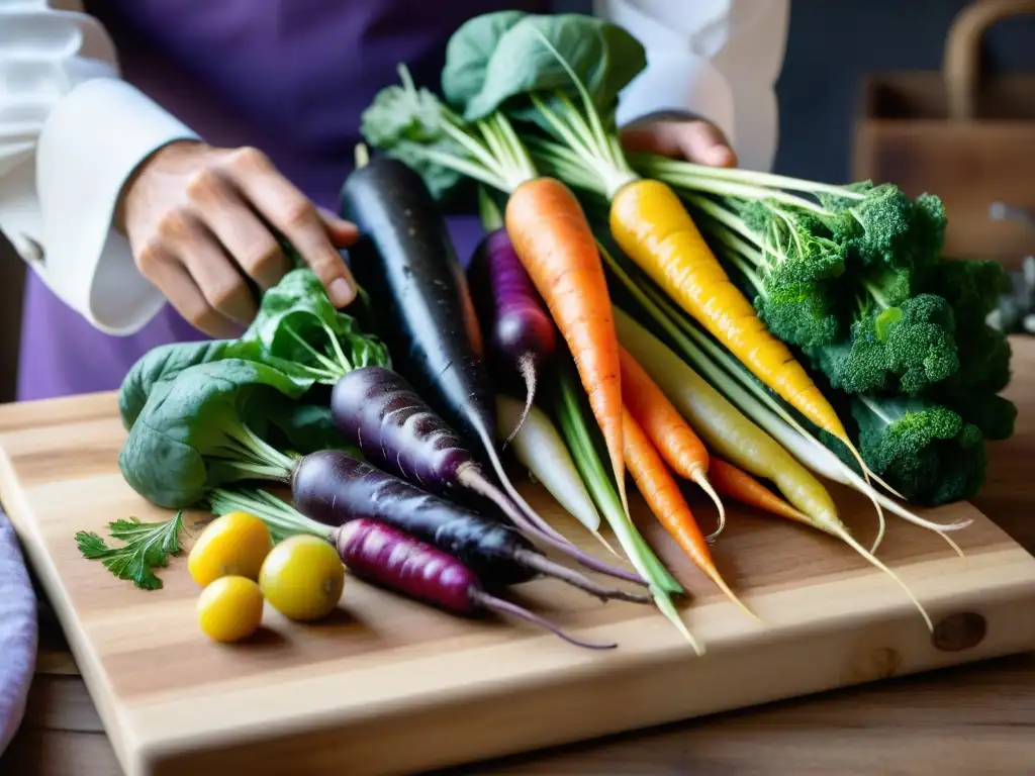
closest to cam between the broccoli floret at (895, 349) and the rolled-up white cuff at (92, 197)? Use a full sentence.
Looking at the broccoli floret at (895, 349) and the rolled-up white cuff at (92, 197), what sits nearer the lens is the broccoli floret.
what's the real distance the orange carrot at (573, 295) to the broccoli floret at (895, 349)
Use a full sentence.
Measured point to point, the orange carrot at (573, 295) and the broccoli floret at (895, 349) are 17.6 centimetres apart.
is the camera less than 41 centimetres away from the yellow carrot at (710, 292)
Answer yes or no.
no
